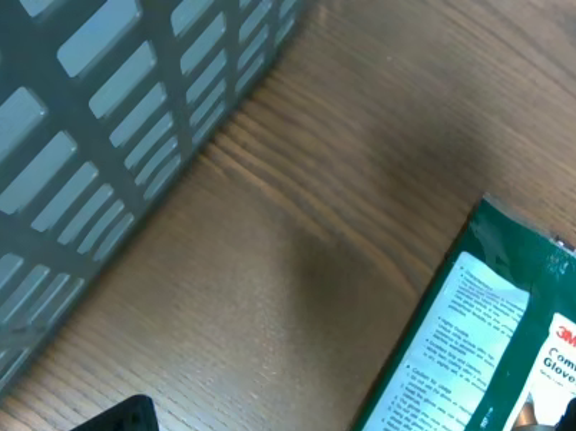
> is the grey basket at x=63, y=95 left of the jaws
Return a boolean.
True
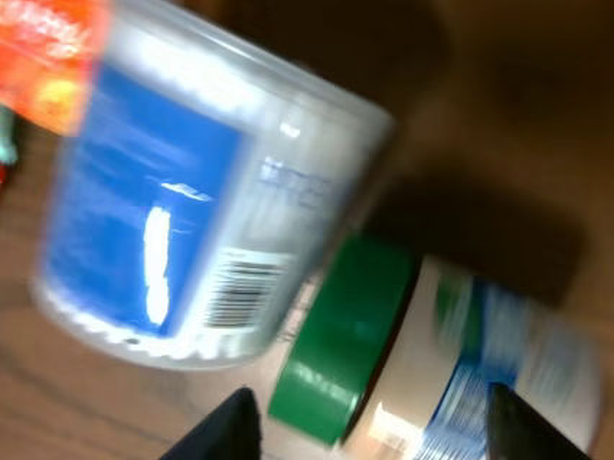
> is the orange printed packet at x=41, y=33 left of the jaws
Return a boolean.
True
